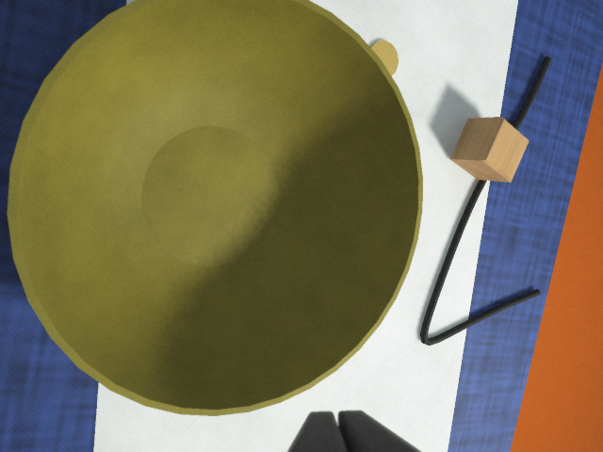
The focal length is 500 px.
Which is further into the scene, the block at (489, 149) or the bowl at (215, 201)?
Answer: the block
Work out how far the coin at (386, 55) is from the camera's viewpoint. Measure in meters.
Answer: approximately 0.31 meters
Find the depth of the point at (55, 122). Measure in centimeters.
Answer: approximately 19 centimeters
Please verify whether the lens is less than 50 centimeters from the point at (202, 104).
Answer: yes
